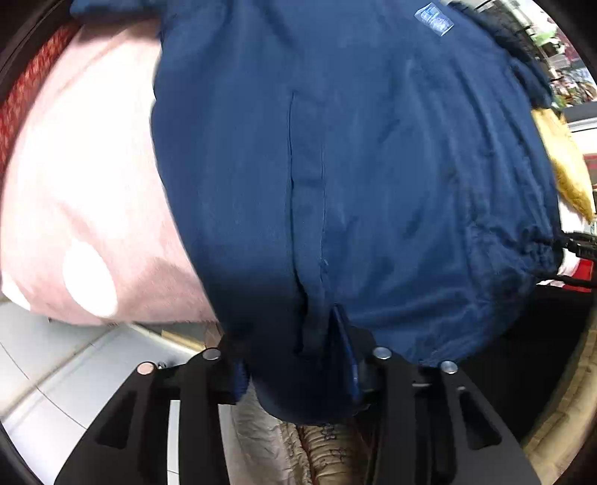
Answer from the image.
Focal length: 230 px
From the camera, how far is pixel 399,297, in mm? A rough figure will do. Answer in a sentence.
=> It's roughly 166 mm from the lens.
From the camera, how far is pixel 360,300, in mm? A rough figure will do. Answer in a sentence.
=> It's roughly 157 mm from the lens.
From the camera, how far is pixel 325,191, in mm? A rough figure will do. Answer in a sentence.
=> It's roughly 139 mm from the lens.
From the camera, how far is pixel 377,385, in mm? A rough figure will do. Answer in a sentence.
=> It's roughly 65 mm from the lens.
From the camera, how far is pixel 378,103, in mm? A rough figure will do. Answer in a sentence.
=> It's roughly 148 mm from the lens.
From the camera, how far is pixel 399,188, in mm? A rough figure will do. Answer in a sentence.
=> It's roughly 158 mm from the lens.
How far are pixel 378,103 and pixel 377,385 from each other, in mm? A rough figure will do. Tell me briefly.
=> Just about 188 mm.
